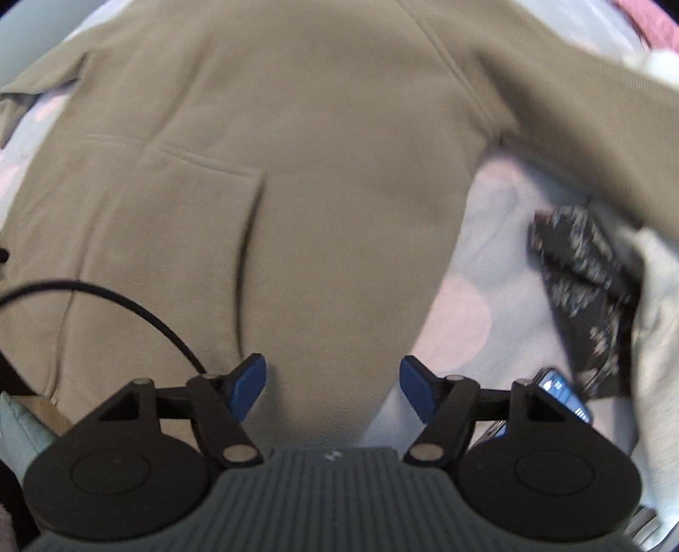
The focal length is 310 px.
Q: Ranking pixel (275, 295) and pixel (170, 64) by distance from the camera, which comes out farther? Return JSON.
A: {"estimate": "pixel (170, 64)"}
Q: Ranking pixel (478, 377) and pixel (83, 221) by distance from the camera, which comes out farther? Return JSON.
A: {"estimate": "pixel (83, 221)"}
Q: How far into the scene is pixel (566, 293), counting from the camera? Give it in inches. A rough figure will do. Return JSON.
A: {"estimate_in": 7}
